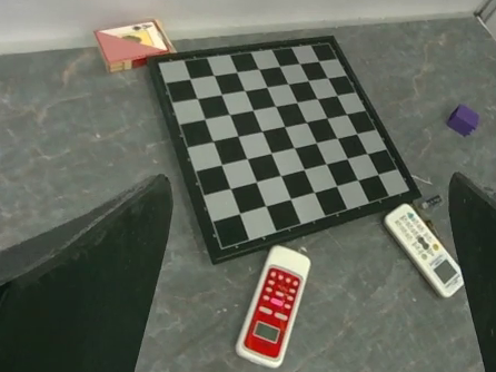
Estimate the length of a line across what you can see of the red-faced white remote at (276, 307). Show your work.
Actual size ≈ 5.4 cm
Endpoints: (252, 299), (296, 314)
Size in the image = √((296 - 252)² + (314 - 299)²) = 46 px
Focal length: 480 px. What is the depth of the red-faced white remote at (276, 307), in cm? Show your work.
Distance = focal length × actual size / size in the image = 480 × 5.4 / 46 = 56.3 cm
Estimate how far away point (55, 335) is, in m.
0.082
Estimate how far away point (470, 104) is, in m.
0.875
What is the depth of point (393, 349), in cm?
58.2
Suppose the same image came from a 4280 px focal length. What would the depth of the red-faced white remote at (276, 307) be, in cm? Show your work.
Distance = focal length × actual size / size in the image = 4280 × 5.4 / 46 = 502.4 cm
